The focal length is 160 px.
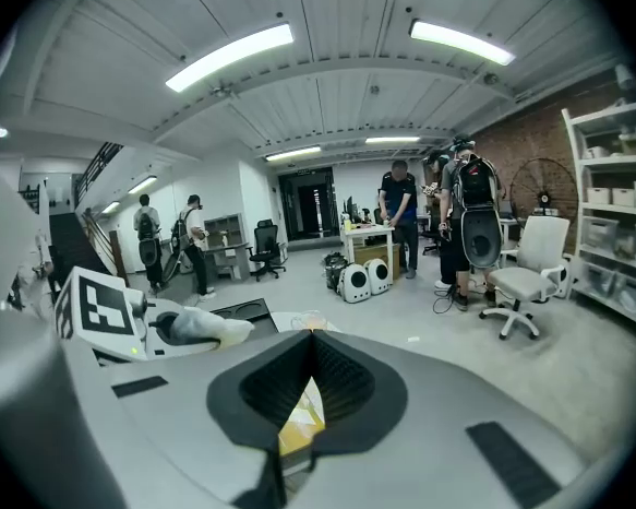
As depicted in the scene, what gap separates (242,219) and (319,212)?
2334 millimetres

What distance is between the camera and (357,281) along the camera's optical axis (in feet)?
5.800

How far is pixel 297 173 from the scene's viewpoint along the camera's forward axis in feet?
14.686

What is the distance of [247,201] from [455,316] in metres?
3.626

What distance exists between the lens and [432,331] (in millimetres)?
1116

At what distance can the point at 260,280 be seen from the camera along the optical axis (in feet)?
9.420

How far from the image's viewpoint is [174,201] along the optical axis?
9.875ft

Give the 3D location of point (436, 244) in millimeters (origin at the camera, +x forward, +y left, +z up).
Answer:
(3174, -2610, 222)

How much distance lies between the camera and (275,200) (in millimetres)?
4542

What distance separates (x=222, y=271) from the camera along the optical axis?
3.013 meters

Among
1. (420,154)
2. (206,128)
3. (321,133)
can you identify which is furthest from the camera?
(420,154)

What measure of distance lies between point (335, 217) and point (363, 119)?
2565 millimetres

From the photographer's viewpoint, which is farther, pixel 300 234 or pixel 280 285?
pixel 300 234

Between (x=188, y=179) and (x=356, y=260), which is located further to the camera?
(x=188, y=179)

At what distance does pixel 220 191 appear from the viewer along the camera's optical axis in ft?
9.441

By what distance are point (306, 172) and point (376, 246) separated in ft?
11.400

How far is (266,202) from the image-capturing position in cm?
400.5

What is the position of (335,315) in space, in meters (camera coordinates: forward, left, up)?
(1.610, -0.178, -0.614)

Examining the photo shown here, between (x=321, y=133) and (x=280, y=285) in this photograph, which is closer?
(x=280, y=285)

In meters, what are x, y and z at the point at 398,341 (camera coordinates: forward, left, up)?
(1.118, -0.623, -0.669)

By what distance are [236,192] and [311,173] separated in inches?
94.01

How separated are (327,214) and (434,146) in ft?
11.336

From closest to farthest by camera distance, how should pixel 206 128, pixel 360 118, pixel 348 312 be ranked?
pixel 348 312 → pixel 206 128 → pixel 360 118
